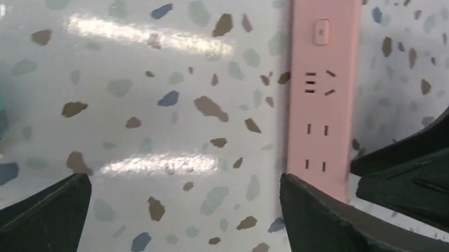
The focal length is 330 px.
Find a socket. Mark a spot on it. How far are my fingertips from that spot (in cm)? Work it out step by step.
Where the fingertips would meet: at (183, 179), depth ≈ 14.8 cm
Socket: at (327, 2), depth ≈ 22.6 cm
Forward = object depth - fingertip depth = 22.6 - 14.8 = 7.8 cm
Right of the fingertips ≈ 9.6 cm
Down from the fingertips ≈ -11.1 cm
Straight-line distance = √(forward² + right² + down²) = √(7.8² + 9.6² + (-11.1)²) = 16.6 cm
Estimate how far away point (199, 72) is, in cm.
23.0
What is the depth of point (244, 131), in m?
0.254
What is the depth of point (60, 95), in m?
0.195
